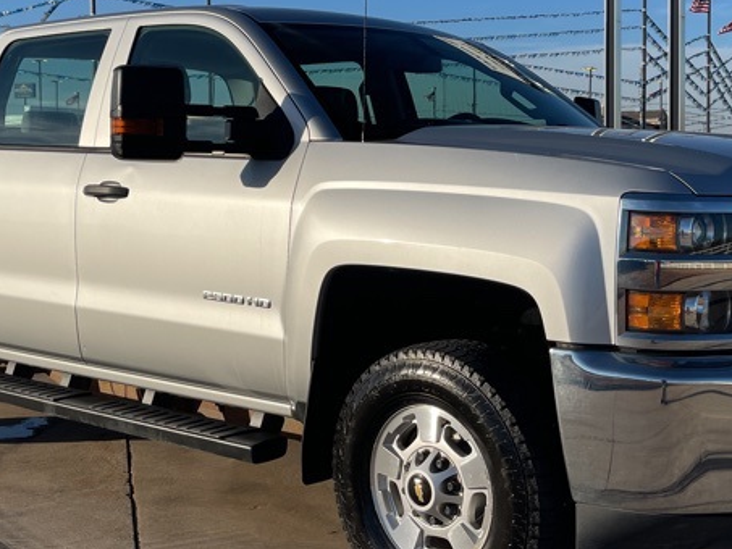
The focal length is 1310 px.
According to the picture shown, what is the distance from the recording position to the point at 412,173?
4.16m

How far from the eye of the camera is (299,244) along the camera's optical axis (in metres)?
4.38

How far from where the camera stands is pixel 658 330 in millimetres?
3633

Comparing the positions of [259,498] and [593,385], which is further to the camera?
[259,498]

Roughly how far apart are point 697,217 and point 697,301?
23 cm

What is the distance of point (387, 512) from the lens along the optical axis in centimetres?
426

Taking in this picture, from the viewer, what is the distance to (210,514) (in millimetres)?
5453

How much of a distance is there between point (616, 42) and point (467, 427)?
9616 mm

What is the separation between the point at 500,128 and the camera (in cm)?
459

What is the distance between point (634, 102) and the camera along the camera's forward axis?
18.6 m

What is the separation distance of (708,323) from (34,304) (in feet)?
9.73

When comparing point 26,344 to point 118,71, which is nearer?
point 118,71

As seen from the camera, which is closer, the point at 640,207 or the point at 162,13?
the point at 640,207

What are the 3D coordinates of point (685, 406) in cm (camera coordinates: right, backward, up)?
(88, -359, -36)

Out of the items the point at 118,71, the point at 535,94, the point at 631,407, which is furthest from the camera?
the point at 535,94

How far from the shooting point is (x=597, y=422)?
3629 mm

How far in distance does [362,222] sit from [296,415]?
0.79m

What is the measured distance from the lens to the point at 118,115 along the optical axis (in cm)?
442

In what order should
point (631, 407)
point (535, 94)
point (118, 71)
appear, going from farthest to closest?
point (535, 94) > point (118, 71) > point (631, 407)

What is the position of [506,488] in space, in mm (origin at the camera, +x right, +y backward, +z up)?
(411, -3829, -624)

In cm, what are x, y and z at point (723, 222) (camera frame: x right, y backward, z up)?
(100, -364, 15)

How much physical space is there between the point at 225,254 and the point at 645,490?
1.77 metres

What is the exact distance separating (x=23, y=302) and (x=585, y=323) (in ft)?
9.09
